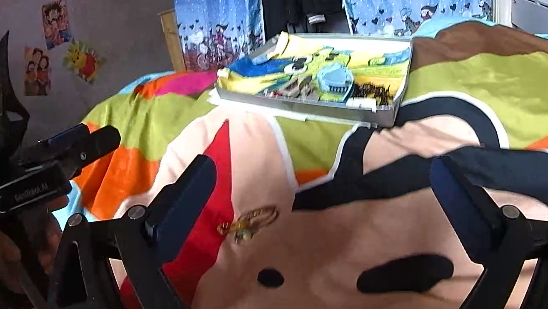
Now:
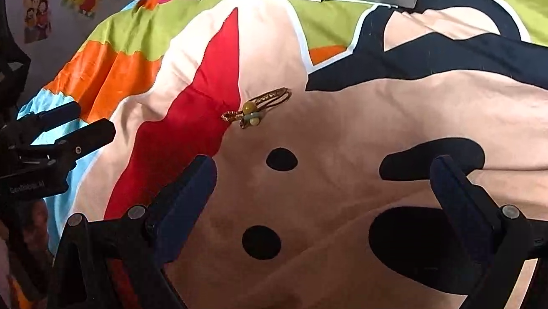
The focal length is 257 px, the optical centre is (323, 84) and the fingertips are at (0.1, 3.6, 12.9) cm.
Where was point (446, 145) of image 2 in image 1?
[418, 260]
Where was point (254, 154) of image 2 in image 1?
[247, 270]
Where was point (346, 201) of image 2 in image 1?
out of view
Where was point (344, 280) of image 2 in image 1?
out of view
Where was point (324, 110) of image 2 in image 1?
[309, 229]
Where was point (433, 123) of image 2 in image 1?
[407, 241]
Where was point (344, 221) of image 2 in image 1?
out of view
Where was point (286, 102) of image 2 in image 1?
[275, 221]
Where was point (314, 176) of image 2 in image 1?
[299, 291]
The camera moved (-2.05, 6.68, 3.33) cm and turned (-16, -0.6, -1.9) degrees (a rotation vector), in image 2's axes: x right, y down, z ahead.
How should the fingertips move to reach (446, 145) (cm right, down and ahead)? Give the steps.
Match in image 1: (418, 260)
Lens distortion: too large to triangulate
Depth ≈ 22.5 cm
Right of the camera ≈ 12.0 cm
Down from the camera ≈ 6.0 cm
From the fingertips = (right, down, depth) - fingertips = (12.0, 6.0, 22.5) - (0.1, 3.6, 12.9) = (11.9, 2.4, 9.6) cm
Between the fingers? no
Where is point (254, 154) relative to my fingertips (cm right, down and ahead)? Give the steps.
Match in image 1: (247, 270)
Lens distortion: too large to triangulate
Depth ≈ 23.6 cm
Right of the camera ≈ -6.7 cm
Down from the camera ≈ 6.7 cm
From the fingertips = (right, down, depth) - fingertips = (-6.7, 6.7, 23.6) - (0.1, 3.6, 12.9) = (-6.8, 3.1, 10.7) cm
Between the fingers? no
